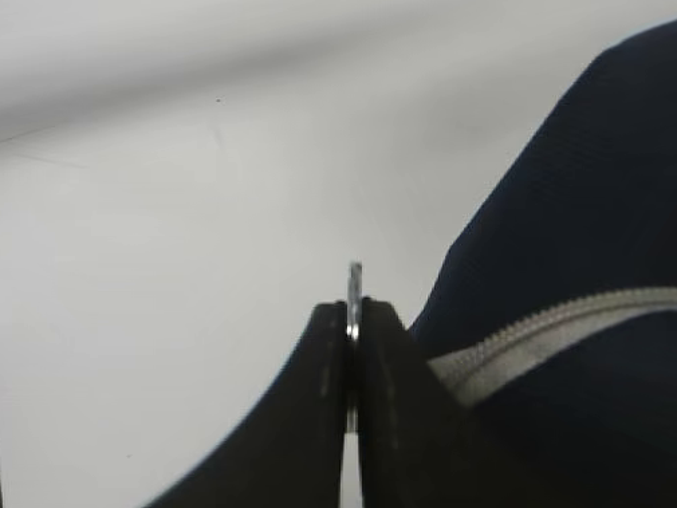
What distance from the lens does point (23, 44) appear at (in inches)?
21.11

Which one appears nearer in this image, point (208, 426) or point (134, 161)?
point (208, 426)

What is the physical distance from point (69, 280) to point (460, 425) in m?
0.344

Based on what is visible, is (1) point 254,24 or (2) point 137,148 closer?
(2) point 137,148

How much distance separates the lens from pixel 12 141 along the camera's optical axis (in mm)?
461

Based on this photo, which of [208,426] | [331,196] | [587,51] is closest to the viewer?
[208,426]

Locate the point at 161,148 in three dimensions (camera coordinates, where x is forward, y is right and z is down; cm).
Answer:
(44.7, -12.0, -7.2)

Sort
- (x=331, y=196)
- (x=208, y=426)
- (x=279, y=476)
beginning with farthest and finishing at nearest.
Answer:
(x=331, y=196) → (x=208, y=426) → (x=279, y=476)

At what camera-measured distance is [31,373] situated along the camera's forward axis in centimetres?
34.7

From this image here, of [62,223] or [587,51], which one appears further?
[587,51]

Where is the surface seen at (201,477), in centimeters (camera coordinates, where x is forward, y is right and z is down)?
(7.1, -1.4, 2.3)

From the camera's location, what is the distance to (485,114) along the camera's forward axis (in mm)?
447

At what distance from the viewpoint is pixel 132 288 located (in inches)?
14.75

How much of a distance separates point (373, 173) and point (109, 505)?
23.4 cm

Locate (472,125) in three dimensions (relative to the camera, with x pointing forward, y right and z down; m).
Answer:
(0.441, 0.091, -0.088)

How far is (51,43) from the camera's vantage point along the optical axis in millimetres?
535

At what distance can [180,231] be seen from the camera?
1.310 ft

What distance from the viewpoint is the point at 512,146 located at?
1.399 ft

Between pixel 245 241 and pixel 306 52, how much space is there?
0.190 meters

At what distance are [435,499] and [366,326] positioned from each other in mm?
43

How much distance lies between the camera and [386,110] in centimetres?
45.7

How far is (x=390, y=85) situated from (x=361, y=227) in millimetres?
138
